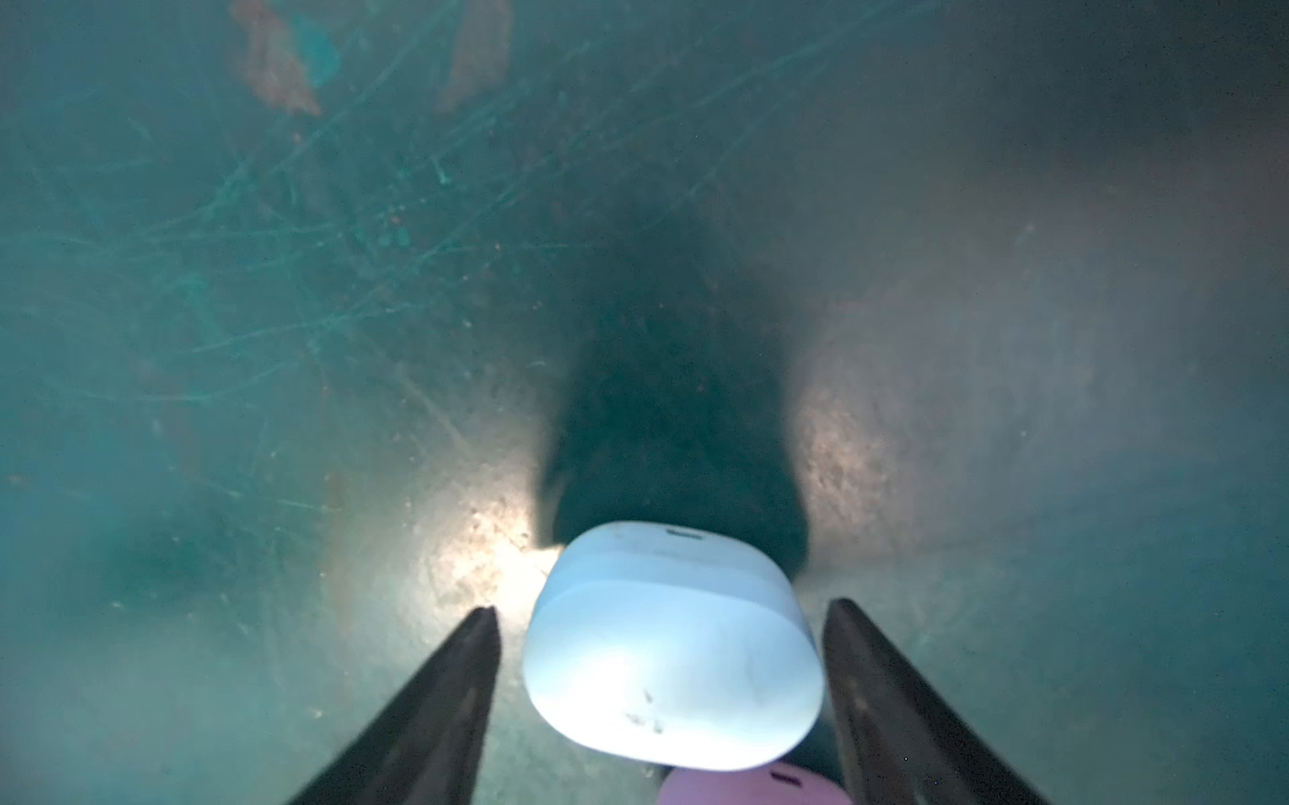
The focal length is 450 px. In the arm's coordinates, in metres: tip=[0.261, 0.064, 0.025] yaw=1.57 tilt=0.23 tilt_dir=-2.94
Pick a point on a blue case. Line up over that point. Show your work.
Blue case: pixel (669, 662)
Going straight down, the gripper lands at: (669, 637)
Gap right in the picture ≈ 0.000 m
Gap up in the picture ≈ 0.005 m (measured in the arm's xy plane; from this camera angle, the point appears below the landing spot)
Picture right, in the arm's axes = (cos(yaw), sin(yaw)) = (cos(1.57), sin(1.57)) = (0.001, 1.000)
Picture up, in the arm's axes = (-sin(yaw), cos(yaw)) = (-1.000, 0.001)
Move = gap right × picture right + gap up × picture up = 0.000 × (0.001, 1.000) + 0.005 × (-1.000, 0.001) = (-0.005, 0.000) m
Goal = tip + move = (0.261, 0.064) + (-0.005, 0.000) = (0.256, 0.064) m
Distance to move = √((-0.005)² + 0.000²) = 0.005 m
Lined up already (within 0.02 m)? 0.005 < 0.02, so yes
